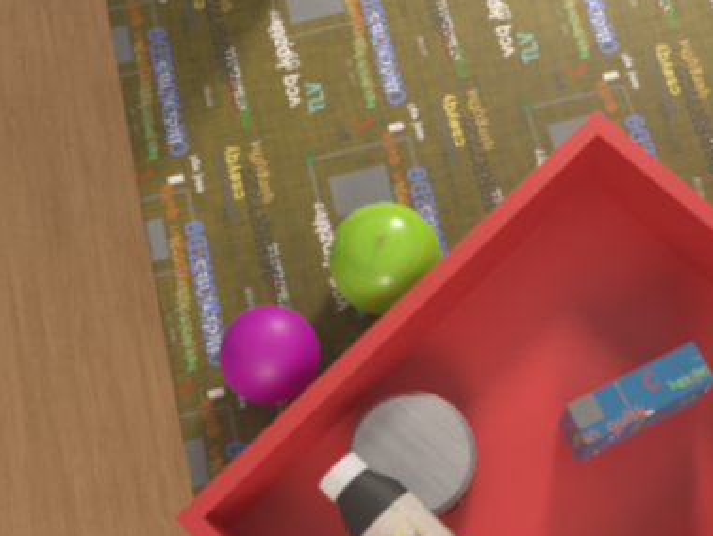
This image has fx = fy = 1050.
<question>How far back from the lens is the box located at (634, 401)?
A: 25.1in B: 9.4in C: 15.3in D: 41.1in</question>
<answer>A: 25.1in</answer>
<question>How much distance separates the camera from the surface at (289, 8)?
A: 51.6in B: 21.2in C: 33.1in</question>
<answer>C: 33.1in</answer>
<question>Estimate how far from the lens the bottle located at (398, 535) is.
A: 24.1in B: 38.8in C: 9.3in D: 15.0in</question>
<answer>A: 24.1in</answer>
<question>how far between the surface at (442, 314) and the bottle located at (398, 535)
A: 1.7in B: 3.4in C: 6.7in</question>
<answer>C: 6.7in</answer>
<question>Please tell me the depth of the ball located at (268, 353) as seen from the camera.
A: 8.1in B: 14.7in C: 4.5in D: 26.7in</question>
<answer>D: 26.7in</answer>
